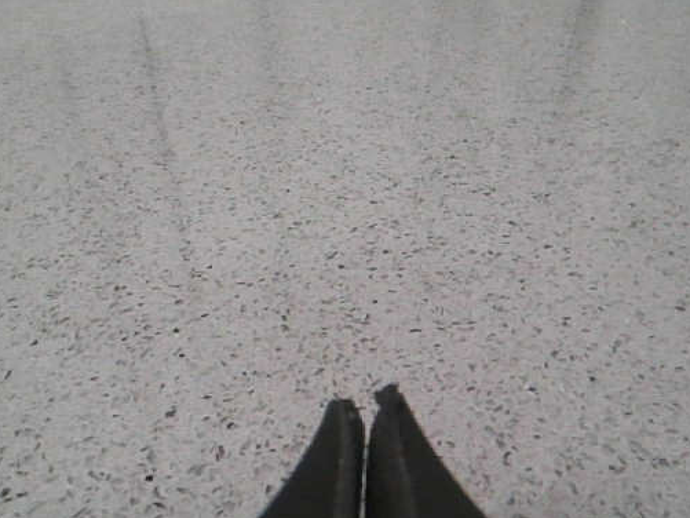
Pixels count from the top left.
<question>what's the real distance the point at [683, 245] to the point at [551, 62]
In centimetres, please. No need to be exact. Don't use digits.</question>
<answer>eighteen centimetres</answer>
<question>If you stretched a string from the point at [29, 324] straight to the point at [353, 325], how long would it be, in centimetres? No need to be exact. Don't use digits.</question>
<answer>ten centimetres</answer>
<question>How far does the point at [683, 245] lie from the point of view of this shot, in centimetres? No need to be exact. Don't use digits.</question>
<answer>twenty-three centimetres</answer>
